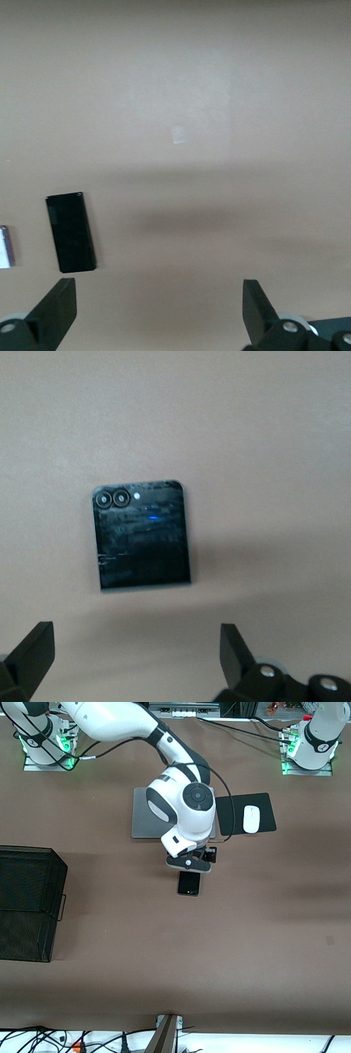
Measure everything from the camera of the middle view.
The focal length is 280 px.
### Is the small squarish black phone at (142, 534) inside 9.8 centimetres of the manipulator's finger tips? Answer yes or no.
yes

